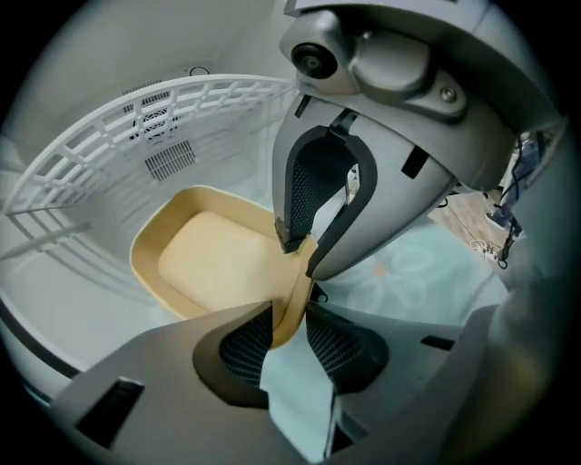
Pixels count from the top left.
- What's the z-distance of the container near <213, 259> from the camera (cm)?
- About 13.0 centimetres.
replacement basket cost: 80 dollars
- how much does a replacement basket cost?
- a replacement basket costs 80 dollars.
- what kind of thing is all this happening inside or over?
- a white plastic basket
- Between point <173, 251> and point <310, 114>, which is at greater depth?
- Point <173, 251>.
- Which of these is closer to the viewer: point <227, 255> or point <391, 262>?
- Point <227, 255>.
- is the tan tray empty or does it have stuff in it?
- empty
- Of point <286, 163> and point <227, 231>, which sits deeper in the scene?
- Point <227, 231>.
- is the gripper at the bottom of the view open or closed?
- it's partly closed, with its fingers around the edge of the tray.
